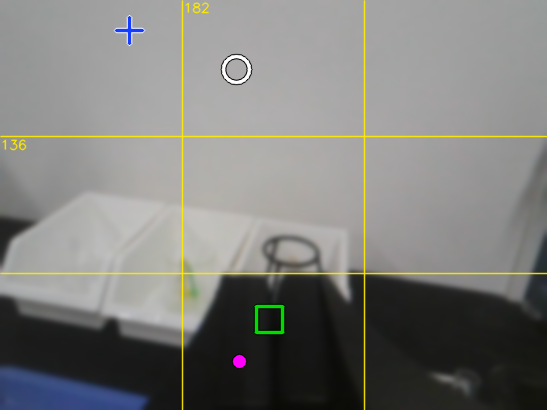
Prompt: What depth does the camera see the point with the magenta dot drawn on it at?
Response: 7.9 cm

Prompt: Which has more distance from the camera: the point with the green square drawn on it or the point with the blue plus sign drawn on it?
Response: The point with the blue plus sign drawn on it

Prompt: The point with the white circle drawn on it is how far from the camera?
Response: 70.5 cm

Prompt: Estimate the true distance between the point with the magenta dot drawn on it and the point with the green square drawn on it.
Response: 1.6 cm

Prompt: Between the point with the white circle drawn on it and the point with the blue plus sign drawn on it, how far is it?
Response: 19.2 cm

